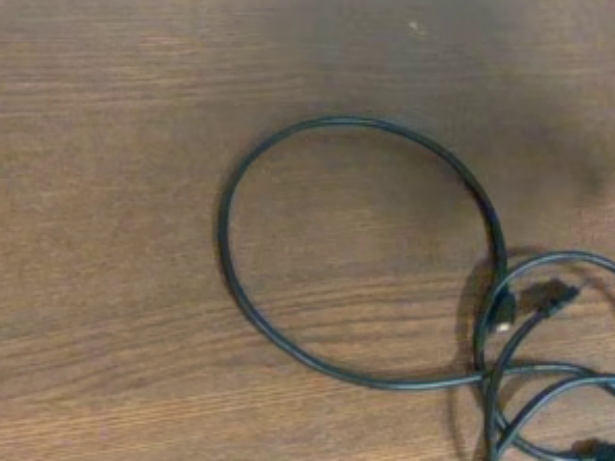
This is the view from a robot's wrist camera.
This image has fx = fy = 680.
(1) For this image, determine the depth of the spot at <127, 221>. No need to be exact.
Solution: 38 centimeters
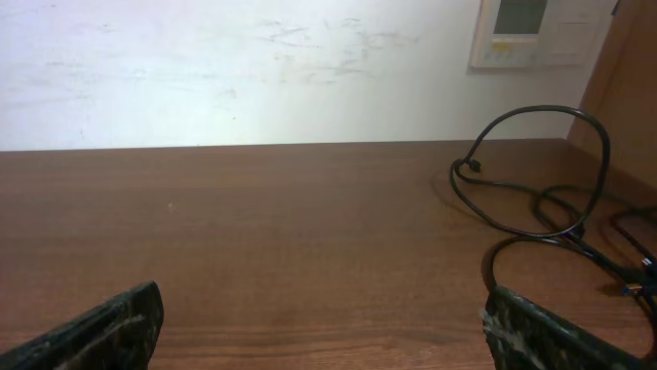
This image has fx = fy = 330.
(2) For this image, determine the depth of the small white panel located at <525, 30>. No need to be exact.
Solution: 56 centimeters
